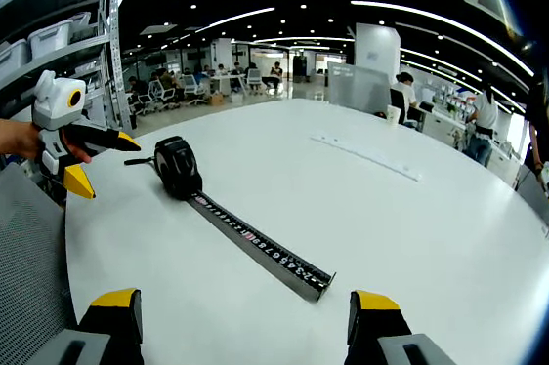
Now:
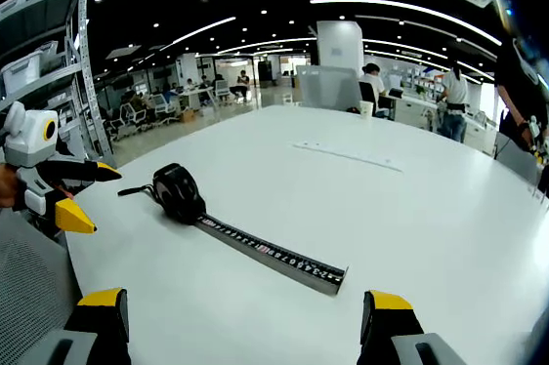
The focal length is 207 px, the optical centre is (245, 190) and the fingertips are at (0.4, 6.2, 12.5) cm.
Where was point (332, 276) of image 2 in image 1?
[316, 279]
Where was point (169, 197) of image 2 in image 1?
[166, 170]
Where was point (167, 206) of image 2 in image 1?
[165, 179]
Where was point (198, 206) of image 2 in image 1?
[195, 182]
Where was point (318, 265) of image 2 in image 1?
[304, 265]
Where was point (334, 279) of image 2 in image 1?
[317, 284]
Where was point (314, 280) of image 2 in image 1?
[295, 280]
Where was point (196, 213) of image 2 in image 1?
[192, 189]
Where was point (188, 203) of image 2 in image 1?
[183, 177]
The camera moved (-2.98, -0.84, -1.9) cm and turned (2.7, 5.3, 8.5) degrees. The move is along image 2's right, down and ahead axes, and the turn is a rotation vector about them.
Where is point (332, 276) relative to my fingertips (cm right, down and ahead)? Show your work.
Match in image 1: (316, 279)
Lens distortion: too large to triangulate
Estimated depth: about 19.1 cm
Right of the camera: about 9.0 cm
Down from the camera: about 9.0 cm
Offset = (right, down, depth) - fingertips = (9.0, 9.0, 19.1) - (0.4, 6.2, 12.5) = (8.6, 2.8, 6.6) cm
Between the fingers? no
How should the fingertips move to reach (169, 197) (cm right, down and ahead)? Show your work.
Match in image 1: (166, 170)
Lens distortion: small
With the camera's turn undone = (166, 170) rotated by (-2.7, -5.3, -8.5) degrees = (142, 193)
Shift in x = 142 - 169 = -27 px
Pixels from centre = 142 - 245 = -103 px
Depth = (focal length * move right - pixels from centre * move ahead) / shift = (207 * (-2.98) - (-103) * (-1.9)) / (-27) = (-616.86 - 195.7) / (-27) = -812.56 / (-27) = 30.1 cm
Right of the camera: about -11.7 cm
Down from the camera: about 1.1 cm
Offset = (right, down, depth) - fingertips = (-11.7, 1.1, 30.1) - (0.4, 6.2, 12.5) = (-12.1, -5.1, 17.6) cm
Between the fingers? no
